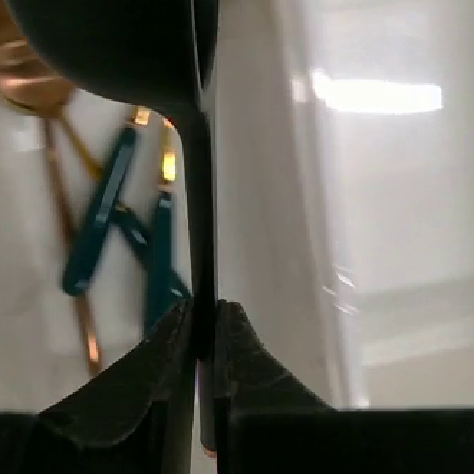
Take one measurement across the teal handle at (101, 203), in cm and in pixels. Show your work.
True size: about 8.8 cm
Edge pixels: (71, 295), (128, 125)
Size in the image = sqrt((128 - 71)^2 + (295 - 125)^2) = 179 px
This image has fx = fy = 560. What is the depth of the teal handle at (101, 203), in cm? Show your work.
Distance = focal length * true size / size in the image = 560 * 8.8 / 179 = 27.5 cm
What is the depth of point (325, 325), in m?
0.208
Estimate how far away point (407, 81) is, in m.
0.277
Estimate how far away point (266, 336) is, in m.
0.297
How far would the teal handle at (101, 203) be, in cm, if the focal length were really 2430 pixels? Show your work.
Distance = focal length * true size / size in the image = 2430 * 8.8 / 179 = 119.5 cm
